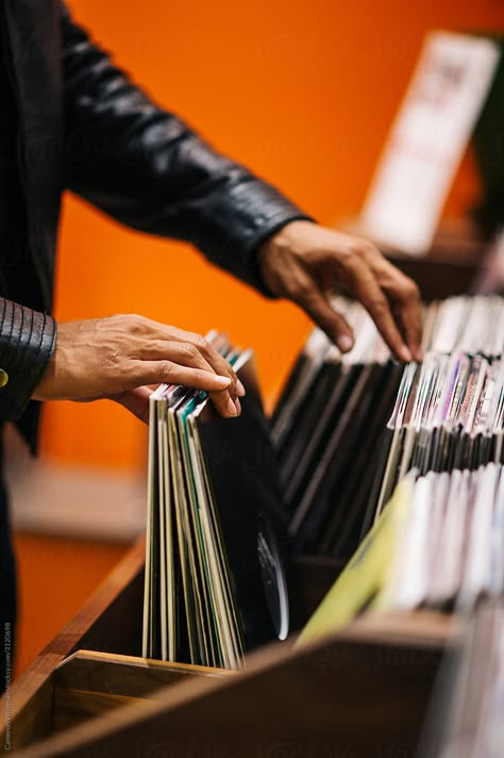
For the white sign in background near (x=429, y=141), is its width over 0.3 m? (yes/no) No
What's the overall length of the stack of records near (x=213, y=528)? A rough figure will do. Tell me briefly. 0.3 m or so.
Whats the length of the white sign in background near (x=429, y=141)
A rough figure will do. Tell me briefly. Approximately 0.4 m.
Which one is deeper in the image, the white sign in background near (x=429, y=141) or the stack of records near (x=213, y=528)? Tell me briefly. The white sign in background.
